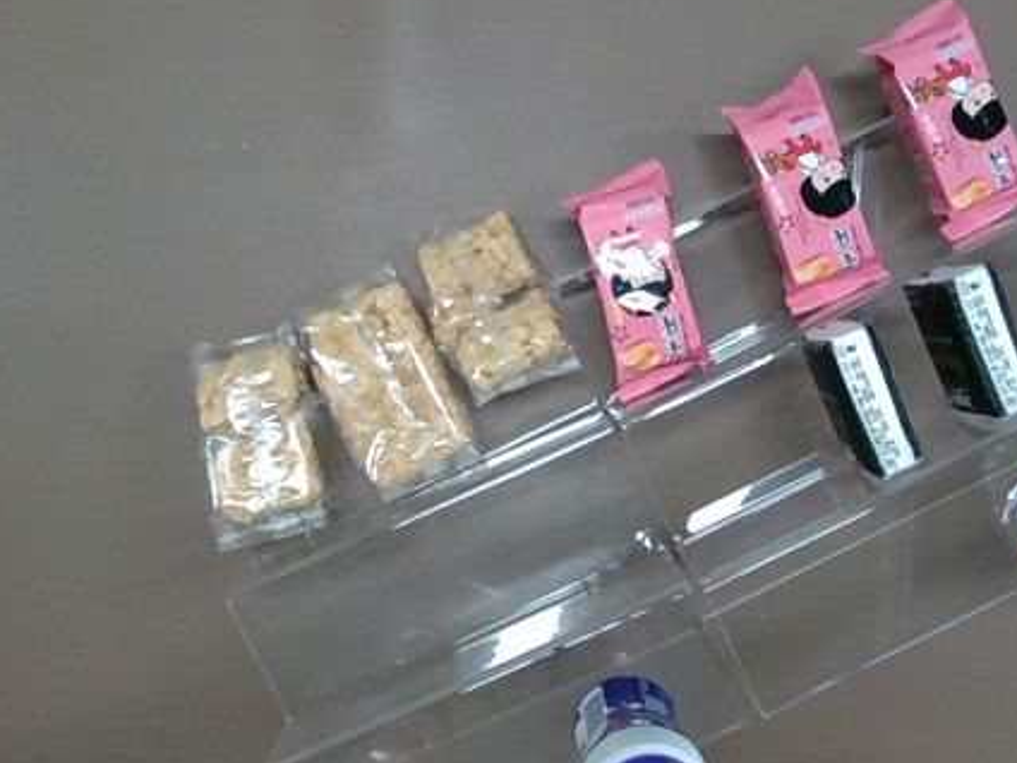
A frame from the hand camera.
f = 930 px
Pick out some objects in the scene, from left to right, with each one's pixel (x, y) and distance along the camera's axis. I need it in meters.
pink snack package: [656, 337]; 0.509 m
pink snack package: [823, 243]; 0.505 m

